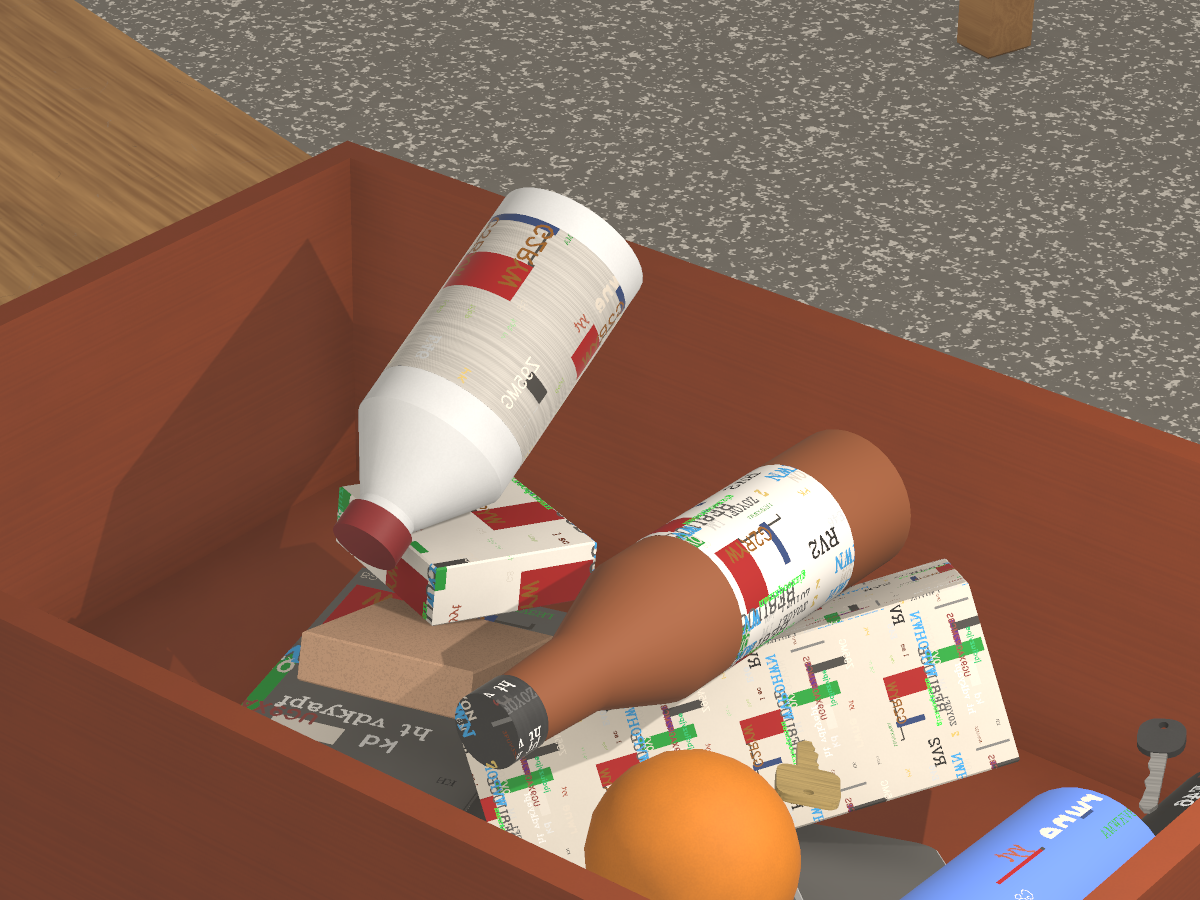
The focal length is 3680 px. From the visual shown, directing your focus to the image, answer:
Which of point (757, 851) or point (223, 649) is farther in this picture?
point (223, 649)

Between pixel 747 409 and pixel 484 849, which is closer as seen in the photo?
pixel 484 849

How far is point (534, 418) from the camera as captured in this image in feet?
4.982

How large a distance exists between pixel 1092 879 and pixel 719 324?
1.311ft

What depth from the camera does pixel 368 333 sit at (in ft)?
5.740

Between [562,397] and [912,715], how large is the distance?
0.214 metres

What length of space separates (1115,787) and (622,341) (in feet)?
0.970

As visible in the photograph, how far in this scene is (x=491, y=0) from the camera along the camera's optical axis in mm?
4004

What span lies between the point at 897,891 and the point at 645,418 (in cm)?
33.2

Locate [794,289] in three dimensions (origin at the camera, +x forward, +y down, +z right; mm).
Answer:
(3402, -149, 180)

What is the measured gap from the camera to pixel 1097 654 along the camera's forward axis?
60.66 inches

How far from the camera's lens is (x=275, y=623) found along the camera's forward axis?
166.8cm

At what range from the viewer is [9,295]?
6.424 feet

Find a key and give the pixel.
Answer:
(1159, 750)

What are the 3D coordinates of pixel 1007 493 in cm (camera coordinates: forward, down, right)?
(153.8, 1.8, 17.1)

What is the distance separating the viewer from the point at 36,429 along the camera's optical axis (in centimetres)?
159.7

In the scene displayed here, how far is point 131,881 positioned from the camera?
1365 mm

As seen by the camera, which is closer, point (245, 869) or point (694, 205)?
point (245, 869)
